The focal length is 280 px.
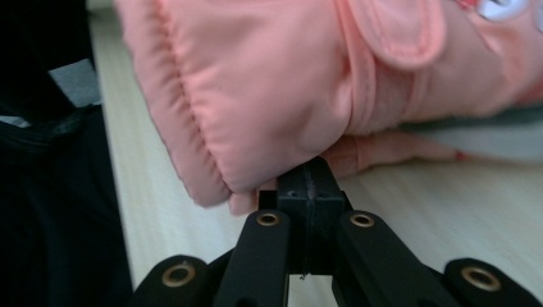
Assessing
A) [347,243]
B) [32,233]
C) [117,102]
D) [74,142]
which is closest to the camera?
[347,243]

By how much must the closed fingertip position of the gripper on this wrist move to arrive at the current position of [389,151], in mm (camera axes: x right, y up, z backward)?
(40, 7, -1)

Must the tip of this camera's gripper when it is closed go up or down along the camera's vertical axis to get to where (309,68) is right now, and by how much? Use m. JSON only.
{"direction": "up", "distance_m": 0.030}

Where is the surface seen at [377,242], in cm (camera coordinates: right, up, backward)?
(2.4, -2.0, -6.2)

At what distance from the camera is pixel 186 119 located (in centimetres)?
8.0

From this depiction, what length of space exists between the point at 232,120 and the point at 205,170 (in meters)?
0.018

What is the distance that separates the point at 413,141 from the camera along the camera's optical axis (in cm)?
11.2

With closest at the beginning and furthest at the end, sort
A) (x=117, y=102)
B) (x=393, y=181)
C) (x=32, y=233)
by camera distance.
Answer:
(x=393, y=181)
(x=117, y=102)
(x=32, y=233)

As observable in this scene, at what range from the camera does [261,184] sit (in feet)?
0.297

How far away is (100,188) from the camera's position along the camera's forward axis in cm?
26.0

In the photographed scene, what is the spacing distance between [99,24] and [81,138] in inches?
4.53

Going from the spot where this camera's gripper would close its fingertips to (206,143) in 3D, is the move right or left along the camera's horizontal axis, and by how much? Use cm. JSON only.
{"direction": "left", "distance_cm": 2.8}

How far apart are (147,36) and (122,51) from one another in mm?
179

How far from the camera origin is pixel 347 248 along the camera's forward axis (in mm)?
65

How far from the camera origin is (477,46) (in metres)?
0.084

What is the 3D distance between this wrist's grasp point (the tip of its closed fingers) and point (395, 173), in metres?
0.042

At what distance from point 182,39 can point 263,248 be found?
5.8 centimetres

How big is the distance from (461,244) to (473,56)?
72 millimetres

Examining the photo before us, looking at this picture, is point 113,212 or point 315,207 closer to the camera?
point 315,207

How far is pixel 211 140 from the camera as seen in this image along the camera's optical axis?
8.1 cm

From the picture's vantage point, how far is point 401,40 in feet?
0.256

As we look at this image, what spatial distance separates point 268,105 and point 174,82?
0.089 ft

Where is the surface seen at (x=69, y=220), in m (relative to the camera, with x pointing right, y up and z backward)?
(-0.177, -0.059, -0.242)

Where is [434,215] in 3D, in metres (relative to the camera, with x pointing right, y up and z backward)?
(0.069, -0.026, -0.117)

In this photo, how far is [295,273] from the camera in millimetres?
81

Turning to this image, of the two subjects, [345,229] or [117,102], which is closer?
[345,229]

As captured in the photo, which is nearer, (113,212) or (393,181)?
(393,181)
